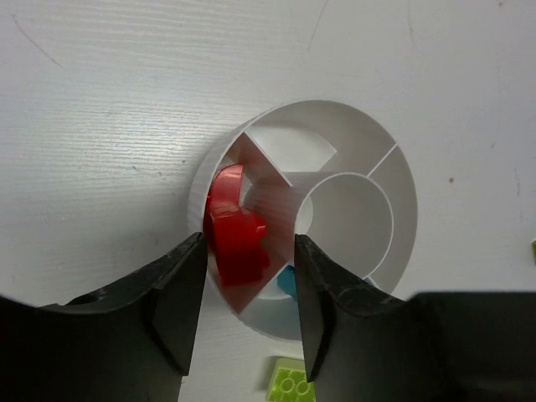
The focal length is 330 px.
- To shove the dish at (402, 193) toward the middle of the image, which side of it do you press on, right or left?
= right
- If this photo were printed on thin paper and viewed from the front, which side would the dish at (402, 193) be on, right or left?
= right
